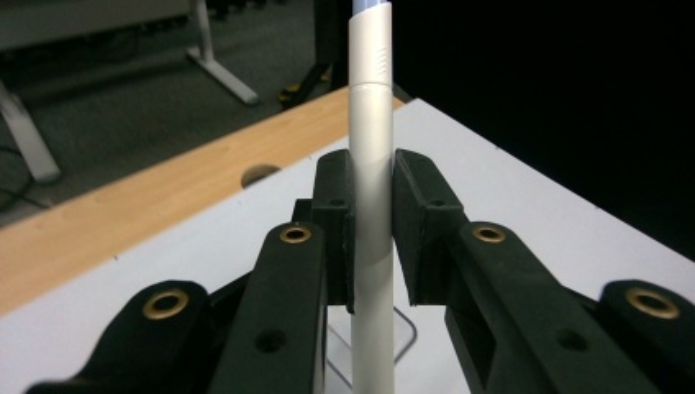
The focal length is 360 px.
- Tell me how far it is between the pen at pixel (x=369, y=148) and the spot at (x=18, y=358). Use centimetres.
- roughly 27.8 centimetres
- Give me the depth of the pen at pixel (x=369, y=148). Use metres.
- It's about 0.095 metres away.
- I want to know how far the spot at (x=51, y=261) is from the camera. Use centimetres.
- The camera is 28.8 centimetres from the spot at (x=51, y=261).
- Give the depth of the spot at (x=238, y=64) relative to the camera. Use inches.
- 69.5 inches or so.
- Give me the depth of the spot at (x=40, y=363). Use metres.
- The spot at (x=40, y=363) sits about 0.226 metres away.
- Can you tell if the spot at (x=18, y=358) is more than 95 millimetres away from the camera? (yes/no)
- yes
